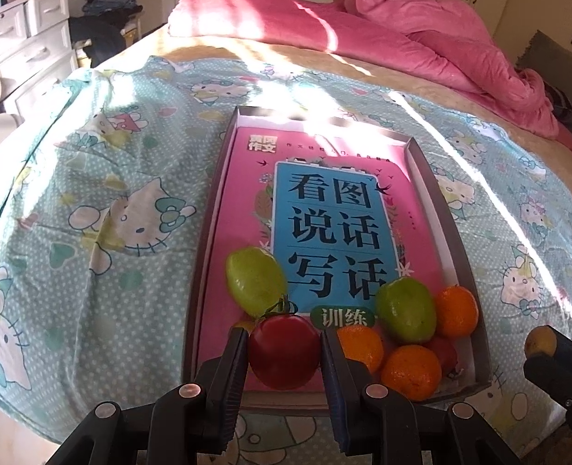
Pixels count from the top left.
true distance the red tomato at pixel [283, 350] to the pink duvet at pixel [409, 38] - 96.8 cm.
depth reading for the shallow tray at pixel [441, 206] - 26.4 cm.
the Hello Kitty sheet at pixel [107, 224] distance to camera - 21.6 cm.
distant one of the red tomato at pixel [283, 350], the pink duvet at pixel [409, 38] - The pink duvet.
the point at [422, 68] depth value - 64.7 cm.
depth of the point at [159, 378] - 15.7 cm.
